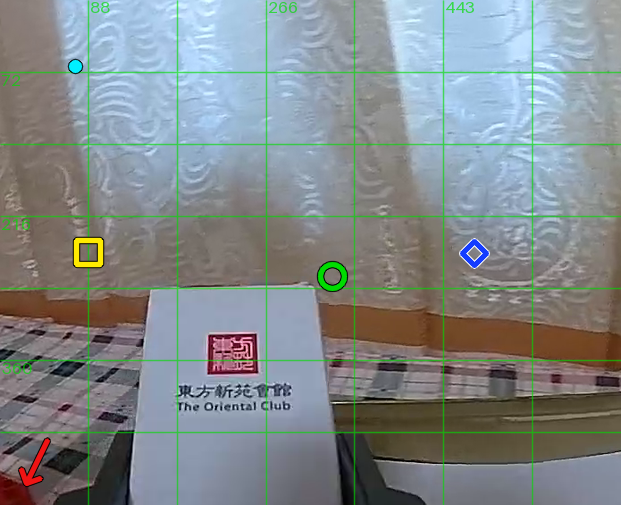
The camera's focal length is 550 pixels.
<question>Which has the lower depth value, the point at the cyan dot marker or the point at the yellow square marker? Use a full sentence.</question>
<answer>Of the point at the cyan dot marker and the point at the yellow square marker, the lower depth value goes to the point at the cyan dot marker.</answer>
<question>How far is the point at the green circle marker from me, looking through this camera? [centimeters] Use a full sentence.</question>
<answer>Relative to the camera, the point at the green circle marker sits at a depth of 42.8 centimetres.</answer>
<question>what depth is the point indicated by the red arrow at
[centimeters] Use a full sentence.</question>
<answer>In camera coordinates, the point indicated by the red arrow has a depth of 27.0 centimetres.</answer>
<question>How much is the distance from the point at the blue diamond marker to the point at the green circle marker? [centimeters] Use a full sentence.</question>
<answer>Going straight from the point at the blue diamond marker to the point at the green circle marker covers 11.1 centimetres.</answer>
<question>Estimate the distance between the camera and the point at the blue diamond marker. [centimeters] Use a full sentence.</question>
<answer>The camera is separated from the point at the blue diamond marker by 39.4 centimetres.</answer>
